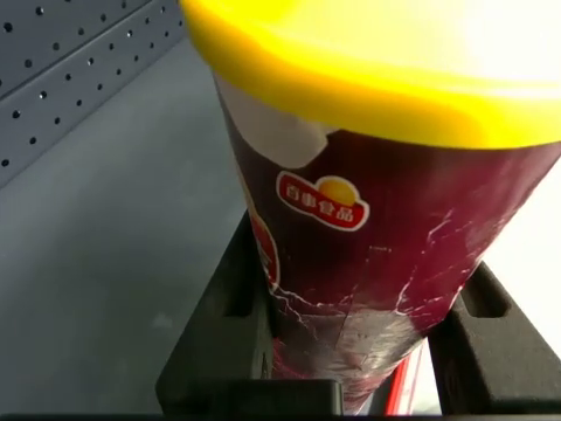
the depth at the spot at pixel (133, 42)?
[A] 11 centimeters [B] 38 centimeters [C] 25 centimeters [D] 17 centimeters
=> B
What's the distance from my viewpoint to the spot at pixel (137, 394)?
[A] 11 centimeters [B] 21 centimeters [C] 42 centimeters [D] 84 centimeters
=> B
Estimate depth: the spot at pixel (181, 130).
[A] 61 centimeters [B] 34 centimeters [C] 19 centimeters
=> B
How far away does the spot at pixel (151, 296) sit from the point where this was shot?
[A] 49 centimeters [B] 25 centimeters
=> B
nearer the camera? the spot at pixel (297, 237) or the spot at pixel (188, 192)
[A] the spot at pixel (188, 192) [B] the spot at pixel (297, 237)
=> B
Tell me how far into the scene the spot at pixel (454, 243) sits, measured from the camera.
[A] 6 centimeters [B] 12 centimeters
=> A
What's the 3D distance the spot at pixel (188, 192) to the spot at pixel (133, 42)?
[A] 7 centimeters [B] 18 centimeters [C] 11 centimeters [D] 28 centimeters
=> B
